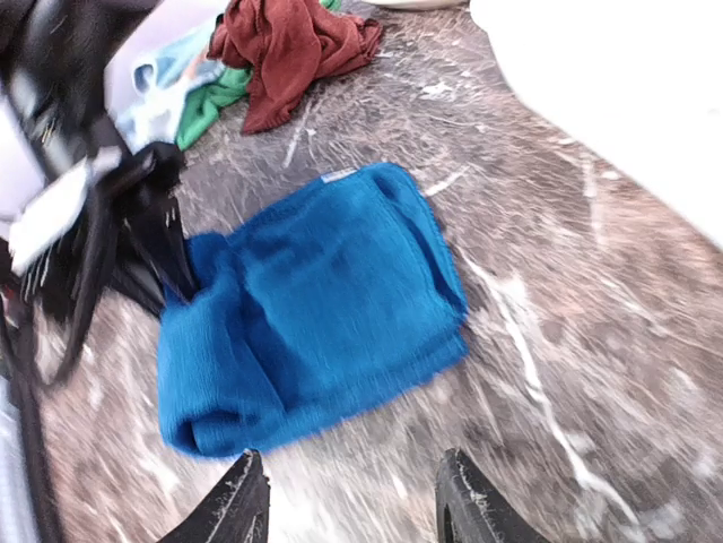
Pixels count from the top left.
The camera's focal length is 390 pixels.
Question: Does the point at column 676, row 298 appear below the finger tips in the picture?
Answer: no

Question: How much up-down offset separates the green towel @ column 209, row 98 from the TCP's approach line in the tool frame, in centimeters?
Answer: 9.7 cm up

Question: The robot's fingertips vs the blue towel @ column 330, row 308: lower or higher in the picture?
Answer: lower

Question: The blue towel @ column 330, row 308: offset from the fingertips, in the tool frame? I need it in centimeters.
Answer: 1.2 cm left / 2.3 cm down / 12.3 cm forward

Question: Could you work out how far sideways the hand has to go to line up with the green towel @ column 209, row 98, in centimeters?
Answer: 16.0 cm left

